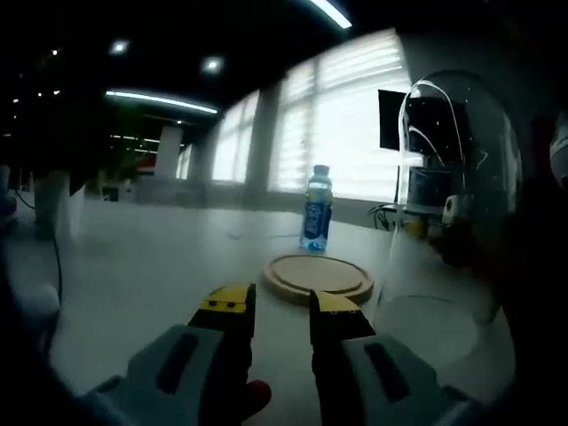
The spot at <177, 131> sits 4.08 m from the camera.
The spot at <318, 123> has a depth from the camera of 1.88 m.
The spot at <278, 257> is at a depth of 0.33 m.
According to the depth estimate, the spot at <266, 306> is 0.19 m from the camera.
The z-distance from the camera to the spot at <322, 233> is 0.45 m.
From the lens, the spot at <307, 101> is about 2.01 m away.
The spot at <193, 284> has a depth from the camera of 0.21 m.
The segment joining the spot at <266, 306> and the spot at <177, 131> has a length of 5.33 m.
